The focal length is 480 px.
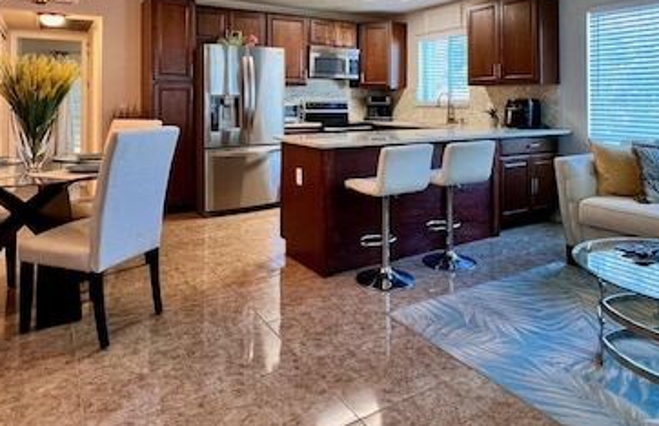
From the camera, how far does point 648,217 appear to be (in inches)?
121

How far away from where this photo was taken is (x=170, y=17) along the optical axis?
15.7 feet

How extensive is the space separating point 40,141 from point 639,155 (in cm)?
385

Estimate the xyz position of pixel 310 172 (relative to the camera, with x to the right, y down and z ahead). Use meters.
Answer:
(-0.14, -0.31, 3.38)

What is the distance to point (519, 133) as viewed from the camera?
4.23 metres

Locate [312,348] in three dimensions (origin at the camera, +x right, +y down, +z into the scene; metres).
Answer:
(-0.08, 0.63, 2.40)

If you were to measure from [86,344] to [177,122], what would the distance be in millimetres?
3127

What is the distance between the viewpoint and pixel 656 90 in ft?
12.8

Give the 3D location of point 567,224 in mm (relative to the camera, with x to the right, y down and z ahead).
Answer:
(1770, 63, 3636)

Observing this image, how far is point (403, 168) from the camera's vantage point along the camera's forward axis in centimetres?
295

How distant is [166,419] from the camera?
1.90 m

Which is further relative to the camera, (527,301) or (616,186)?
(616,186)

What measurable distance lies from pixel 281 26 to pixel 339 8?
2.76ft

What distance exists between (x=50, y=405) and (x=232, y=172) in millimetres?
3306

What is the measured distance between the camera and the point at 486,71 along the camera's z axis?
4.81m

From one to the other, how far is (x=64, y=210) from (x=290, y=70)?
3.41 metres

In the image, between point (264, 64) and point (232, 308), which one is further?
point (264, 64)

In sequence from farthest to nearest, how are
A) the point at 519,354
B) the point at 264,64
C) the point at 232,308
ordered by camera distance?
the point at 264,64
the point at 232,308
the point at 519,354

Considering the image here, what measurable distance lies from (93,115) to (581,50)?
4.95 metres

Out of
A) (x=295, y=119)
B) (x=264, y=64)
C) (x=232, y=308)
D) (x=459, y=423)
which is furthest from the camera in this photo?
(x=295, y=119)

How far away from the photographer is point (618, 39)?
4.07 m

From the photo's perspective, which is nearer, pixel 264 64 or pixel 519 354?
pixel 519 354

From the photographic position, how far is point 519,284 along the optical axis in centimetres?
318
